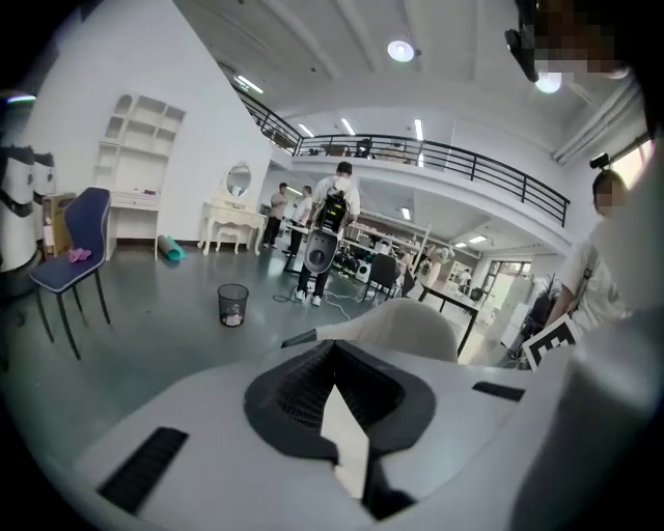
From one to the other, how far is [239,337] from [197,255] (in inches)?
64.43

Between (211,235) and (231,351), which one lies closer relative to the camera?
(231,351)

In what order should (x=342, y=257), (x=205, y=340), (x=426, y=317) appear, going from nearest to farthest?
1. (x=426, y=317)
2. (x=205, y=340)
3. (x=342, y=257)

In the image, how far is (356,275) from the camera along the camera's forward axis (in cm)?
345.1

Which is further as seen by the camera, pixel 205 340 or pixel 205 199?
pixel 205 199

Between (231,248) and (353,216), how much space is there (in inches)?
90.19

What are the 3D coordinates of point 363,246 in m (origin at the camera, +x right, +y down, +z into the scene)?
(0.742, -0.410, 3.632)

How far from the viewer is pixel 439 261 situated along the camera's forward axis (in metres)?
1.275

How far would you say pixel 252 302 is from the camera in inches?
56.11

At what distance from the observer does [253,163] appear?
7.793ft

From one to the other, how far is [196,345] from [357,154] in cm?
505.8

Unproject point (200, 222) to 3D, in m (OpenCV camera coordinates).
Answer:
(-2.081, -0.655, 2.018)

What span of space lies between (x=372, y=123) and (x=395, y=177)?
12.600ft

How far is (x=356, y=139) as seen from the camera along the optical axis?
3.921 m

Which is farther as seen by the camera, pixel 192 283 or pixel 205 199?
pixel 205 199

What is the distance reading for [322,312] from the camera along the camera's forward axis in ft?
5.583

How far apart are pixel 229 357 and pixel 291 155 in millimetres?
5749

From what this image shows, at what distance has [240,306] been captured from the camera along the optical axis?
40.34 inches

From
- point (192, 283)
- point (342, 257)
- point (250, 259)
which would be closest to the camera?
point (192, 283)

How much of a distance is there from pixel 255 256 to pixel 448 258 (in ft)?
9.251

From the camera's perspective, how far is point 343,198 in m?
1.459

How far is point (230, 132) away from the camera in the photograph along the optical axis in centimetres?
175.2

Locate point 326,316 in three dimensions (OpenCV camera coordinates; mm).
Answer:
(-63, 576, 1642)
